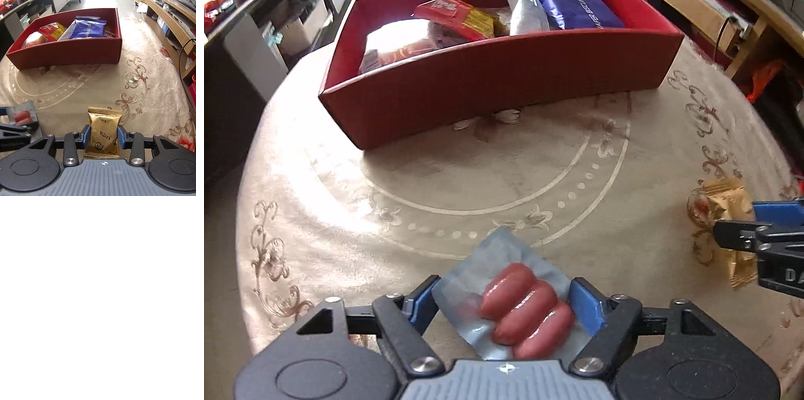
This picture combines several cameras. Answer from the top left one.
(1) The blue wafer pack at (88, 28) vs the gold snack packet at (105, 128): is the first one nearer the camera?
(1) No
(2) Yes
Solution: (1)
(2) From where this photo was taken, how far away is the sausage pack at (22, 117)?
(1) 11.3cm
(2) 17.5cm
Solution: (2)
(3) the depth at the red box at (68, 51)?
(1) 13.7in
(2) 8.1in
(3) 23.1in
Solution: (2)
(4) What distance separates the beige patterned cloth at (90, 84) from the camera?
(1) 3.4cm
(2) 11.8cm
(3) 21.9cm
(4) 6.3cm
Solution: (3)
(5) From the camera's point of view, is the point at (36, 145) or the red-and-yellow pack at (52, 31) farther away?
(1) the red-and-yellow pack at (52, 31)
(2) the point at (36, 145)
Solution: (1)
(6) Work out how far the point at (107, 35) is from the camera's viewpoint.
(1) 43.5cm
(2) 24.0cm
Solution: (2)
